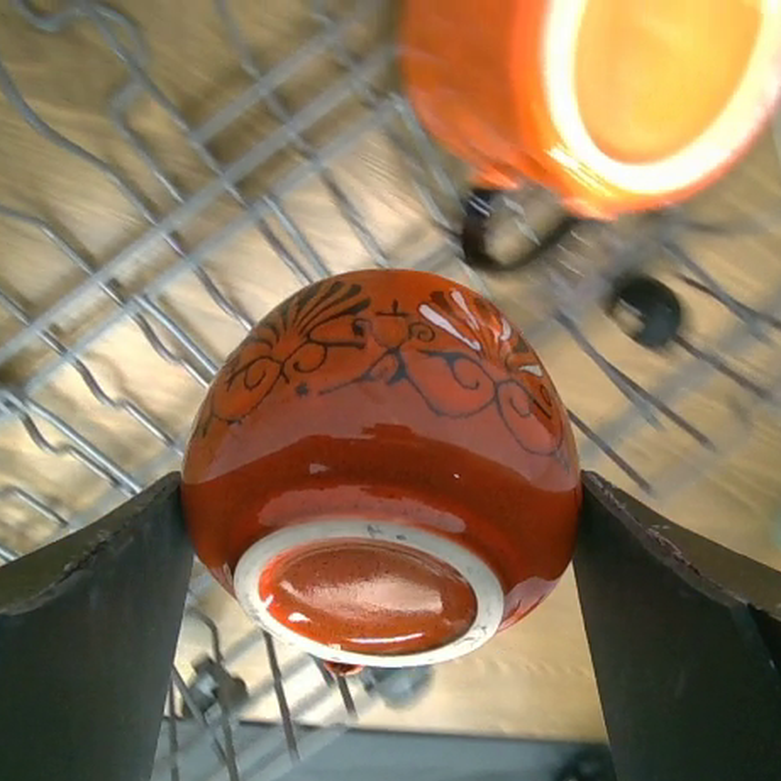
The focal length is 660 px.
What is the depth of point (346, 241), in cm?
26.2
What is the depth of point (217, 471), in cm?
11.6
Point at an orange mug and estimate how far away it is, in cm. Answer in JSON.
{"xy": [619, 105], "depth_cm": 16.9}
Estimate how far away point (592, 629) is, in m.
0.134
